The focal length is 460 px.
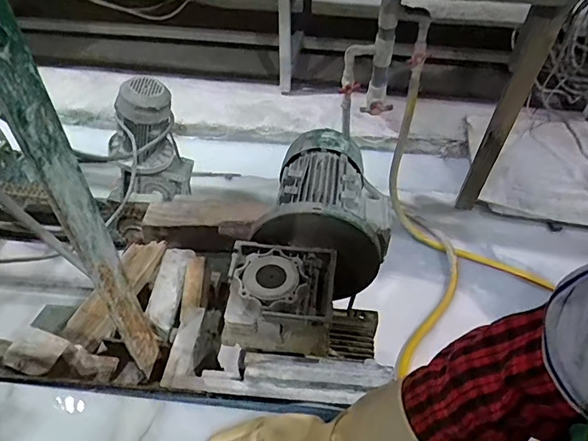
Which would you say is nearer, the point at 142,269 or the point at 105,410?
the point at 105,410

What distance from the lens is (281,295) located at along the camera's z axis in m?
0.580

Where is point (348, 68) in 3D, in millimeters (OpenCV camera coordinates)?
(170, -470, 1420)

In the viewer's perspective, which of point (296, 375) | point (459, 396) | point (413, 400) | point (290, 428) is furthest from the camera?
point (296, 375)

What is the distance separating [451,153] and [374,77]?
729 millimetres

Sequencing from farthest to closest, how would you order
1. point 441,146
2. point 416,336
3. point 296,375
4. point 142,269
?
1. point 441,146
2. point 416,336
3. point 142,269
4. point 296,375

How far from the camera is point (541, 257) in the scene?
1687 mm

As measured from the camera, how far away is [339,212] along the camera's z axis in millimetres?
618

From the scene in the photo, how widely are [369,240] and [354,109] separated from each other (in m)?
1.717

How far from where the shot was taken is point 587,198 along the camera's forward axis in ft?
6.012

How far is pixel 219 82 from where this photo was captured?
2351mm

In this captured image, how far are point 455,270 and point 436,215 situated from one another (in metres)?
0.284

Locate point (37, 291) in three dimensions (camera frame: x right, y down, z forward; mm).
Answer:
(-910, 253, 1623)

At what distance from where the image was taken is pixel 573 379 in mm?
280

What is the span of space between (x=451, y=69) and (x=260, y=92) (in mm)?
1019

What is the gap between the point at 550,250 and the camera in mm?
1697

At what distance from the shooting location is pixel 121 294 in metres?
0.554

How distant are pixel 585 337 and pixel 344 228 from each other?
36.4 cm

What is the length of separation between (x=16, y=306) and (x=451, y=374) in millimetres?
1659

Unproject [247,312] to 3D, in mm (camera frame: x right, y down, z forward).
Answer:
(-60, 118, 592)

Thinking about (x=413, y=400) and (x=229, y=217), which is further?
(x=229, y=217)

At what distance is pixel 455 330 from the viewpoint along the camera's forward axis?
1.594 meters
